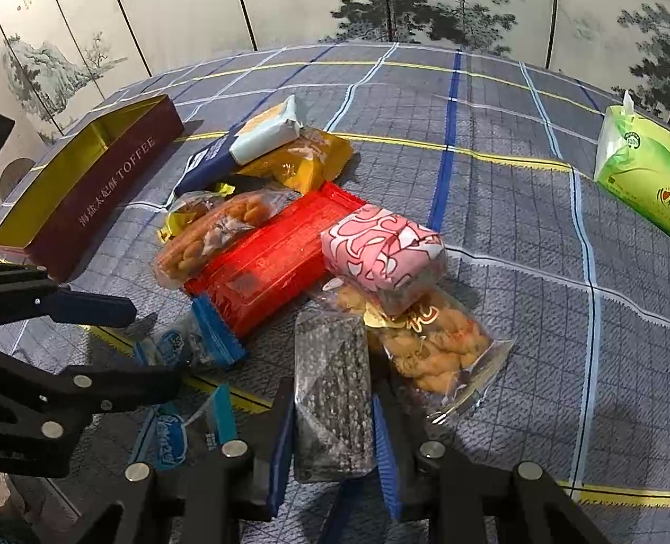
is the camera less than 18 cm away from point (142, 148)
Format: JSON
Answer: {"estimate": false}
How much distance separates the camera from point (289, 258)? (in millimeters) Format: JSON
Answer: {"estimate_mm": 167}
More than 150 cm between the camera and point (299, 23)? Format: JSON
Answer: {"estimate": false}
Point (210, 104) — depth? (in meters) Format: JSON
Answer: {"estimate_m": 0.368}
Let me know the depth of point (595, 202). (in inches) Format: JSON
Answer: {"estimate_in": 7.0}
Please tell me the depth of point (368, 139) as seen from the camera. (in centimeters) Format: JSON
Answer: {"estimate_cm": 25.2}
